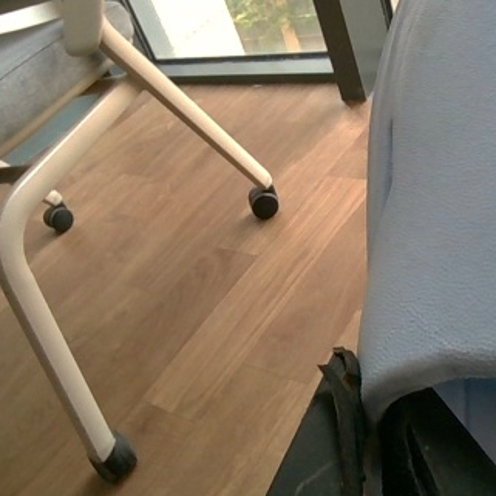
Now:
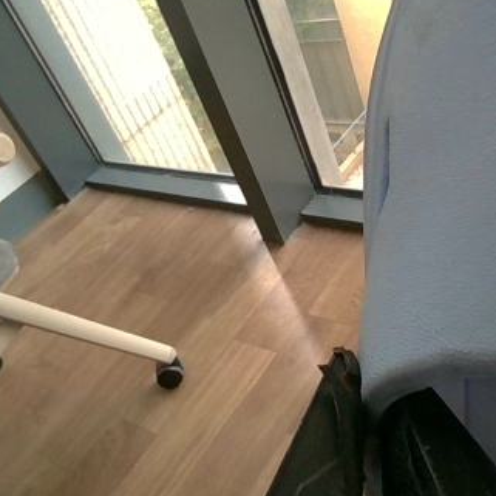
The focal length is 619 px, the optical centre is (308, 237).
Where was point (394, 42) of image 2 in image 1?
on the gripper
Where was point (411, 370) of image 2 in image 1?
on the gripper
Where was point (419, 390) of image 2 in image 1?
on the gripper
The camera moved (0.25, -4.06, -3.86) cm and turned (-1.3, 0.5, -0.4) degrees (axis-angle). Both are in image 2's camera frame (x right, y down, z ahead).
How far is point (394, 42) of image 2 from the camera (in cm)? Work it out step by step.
Match in image 1: it moves with the camera, so can't triangulate
Depth by eye ~ 11.5 cm
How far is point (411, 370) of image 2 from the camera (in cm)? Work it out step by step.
Match in image 1: it moves with the camera, so can't triangulate
Depth by eye ~ 7.6 cm
